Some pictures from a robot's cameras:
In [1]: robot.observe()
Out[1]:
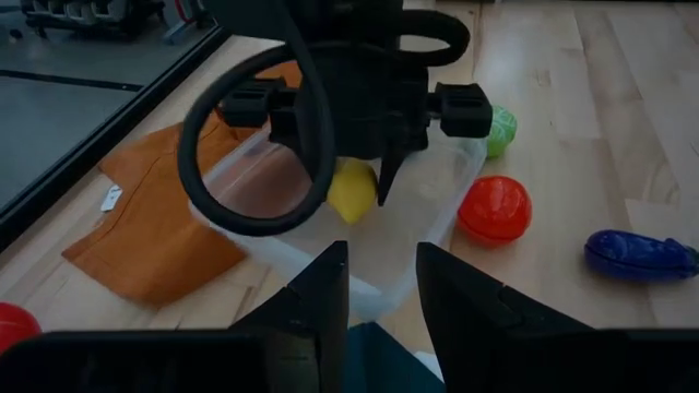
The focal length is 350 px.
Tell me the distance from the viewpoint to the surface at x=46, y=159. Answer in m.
About 1.775 m
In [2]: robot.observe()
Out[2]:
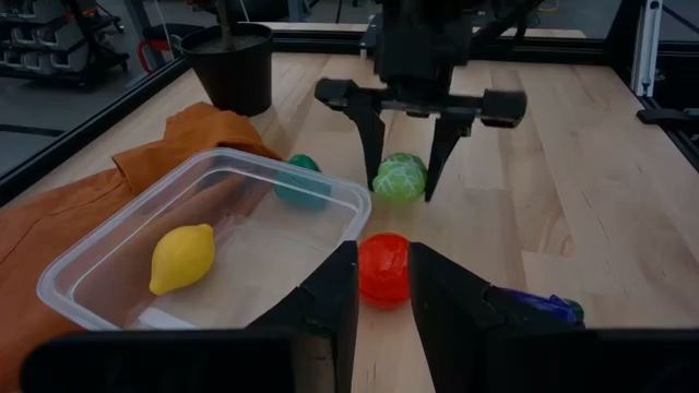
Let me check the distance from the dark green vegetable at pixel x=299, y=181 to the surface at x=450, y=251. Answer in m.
About 0.143 m
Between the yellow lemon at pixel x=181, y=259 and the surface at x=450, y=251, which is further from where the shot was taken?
The surface at x=450, y=251
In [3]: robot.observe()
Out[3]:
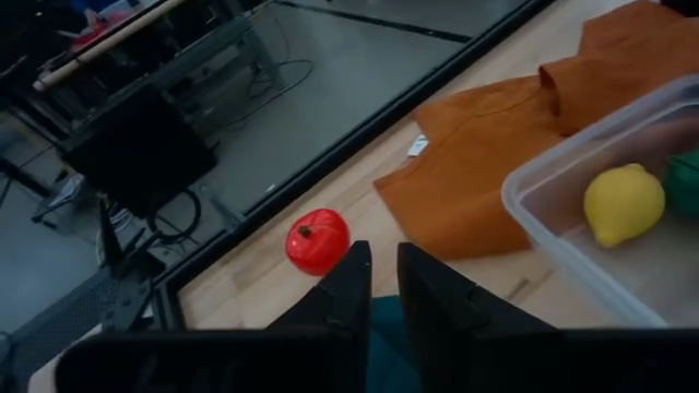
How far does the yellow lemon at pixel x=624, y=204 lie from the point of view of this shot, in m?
About 0.226 m
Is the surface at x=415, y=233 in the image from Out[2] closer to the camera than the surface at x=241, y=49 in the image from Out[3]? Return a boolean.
True
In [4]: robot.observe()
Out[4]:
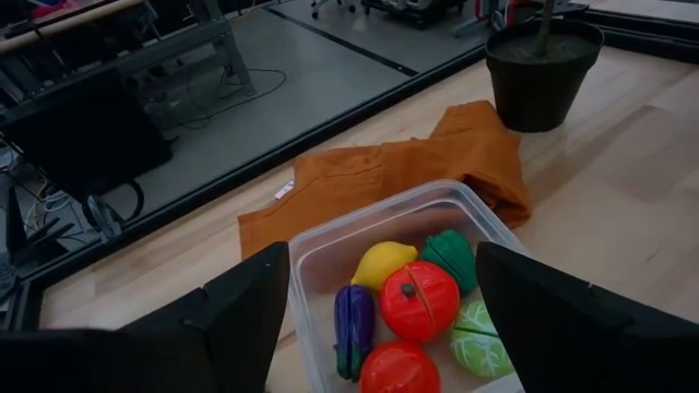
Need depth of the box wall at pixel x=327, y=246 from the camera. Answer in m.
About 0.307 m
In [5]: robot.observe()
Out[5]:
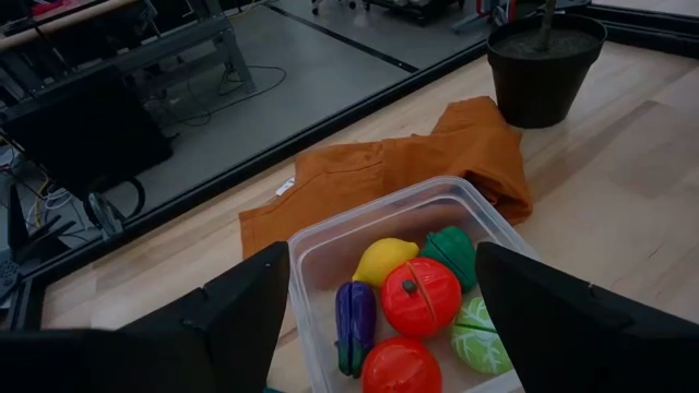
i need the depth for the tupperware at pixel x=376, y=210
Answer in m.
About 0.305 m
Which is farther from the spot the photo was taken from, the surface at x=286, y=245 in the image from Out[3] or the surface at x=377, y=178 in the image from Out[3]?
The surface at x=377, y=178 in the image from Out[3]
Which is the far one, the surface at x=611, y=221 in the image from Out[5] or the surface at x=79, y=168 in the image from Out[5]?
The surface at x=79, y=168 in the image from Out[5]
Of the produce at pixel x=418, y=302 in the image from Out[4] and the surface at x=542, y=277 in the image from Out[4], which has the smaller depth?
The surface at x=542, y=277 in the image from Out[4]
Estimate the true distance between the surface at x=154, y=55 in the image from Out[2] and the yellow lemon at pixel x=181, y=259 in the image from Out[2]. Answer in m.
About 2.921 m
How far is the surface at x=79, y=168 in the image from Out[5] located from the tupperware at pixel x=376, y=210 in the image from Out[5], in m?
About 2.339 m
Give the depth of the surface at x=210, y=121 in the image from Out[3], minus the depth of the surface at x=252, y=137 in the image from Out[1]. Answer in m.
2.442 m
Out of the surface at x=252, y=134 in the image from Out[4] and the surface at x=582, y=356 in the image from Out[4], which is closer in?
The surface at x=582, y=356 in the image from Out[4]
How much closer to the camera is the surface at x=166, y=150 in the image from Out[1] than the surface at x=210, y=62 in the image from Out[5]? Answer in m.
2.464 m
